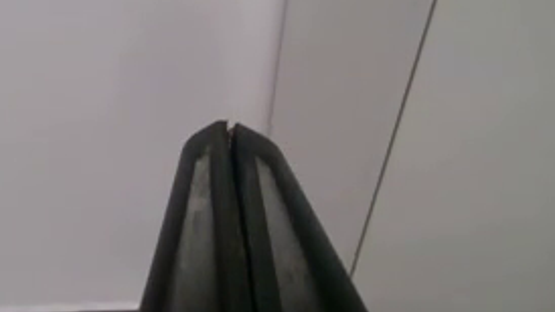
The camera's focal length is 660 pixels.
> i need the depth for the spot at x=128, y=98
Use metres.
0.781
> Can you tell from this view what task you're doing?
No, it isn't clear
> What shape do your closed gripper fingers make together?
A taper, narrowing towards the tip
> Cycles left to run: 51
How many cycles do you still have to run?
51 cycles
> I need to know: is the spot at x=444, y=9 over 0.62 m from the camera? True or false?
false
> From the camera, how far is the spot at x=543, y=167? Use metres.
0.514
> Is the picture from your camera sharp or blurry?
Somewhat blurry
